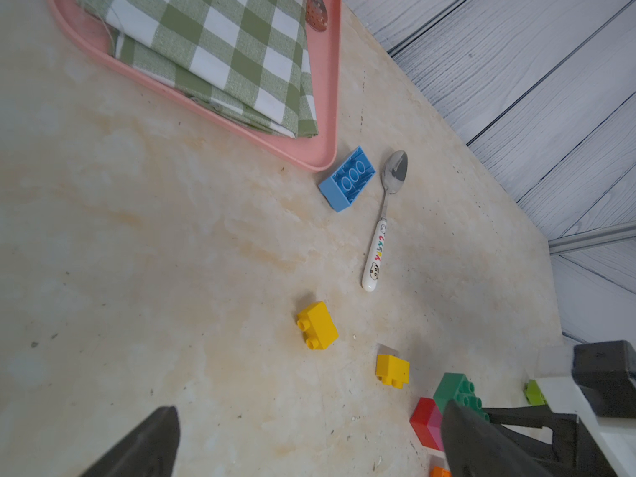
**Tell me the distance from the viewpoint to the spot at (37, 366).**
Approx. 12.6 cm.

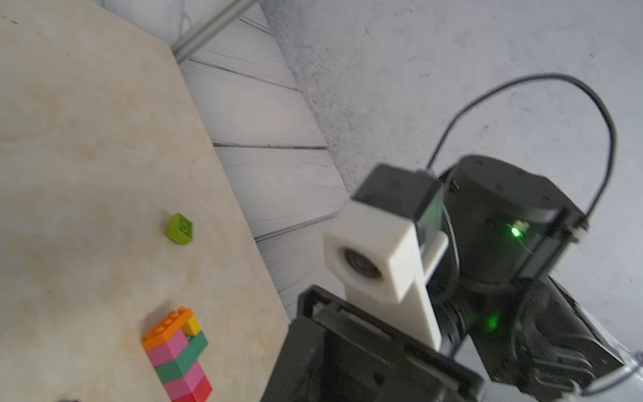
**Tell me the distance from the viewpoint to the spot at (222, 22).**
Approx. 75.6 cm.

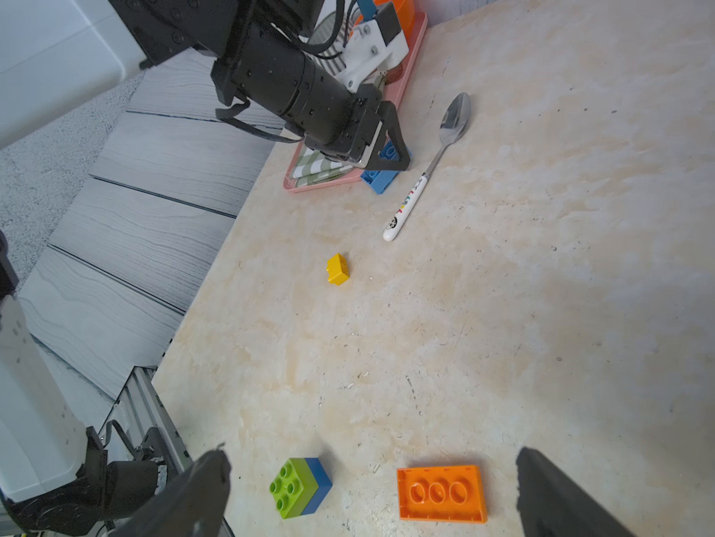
**Tell me the distance from the viewpoint to the spot at (523, 78).**
Approx. 33.0 cm.

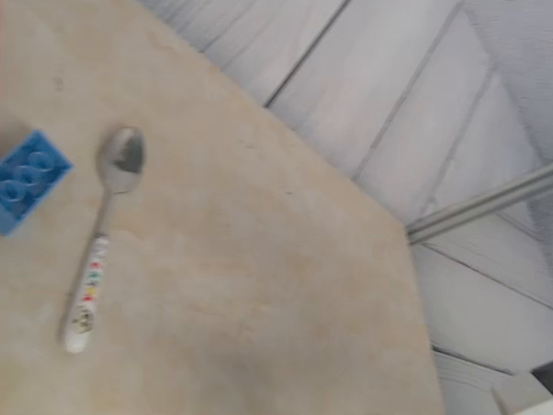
**Tell me the distance from the viewpoint to the spot at (307, 229).**
Approx. 63.4 cm.

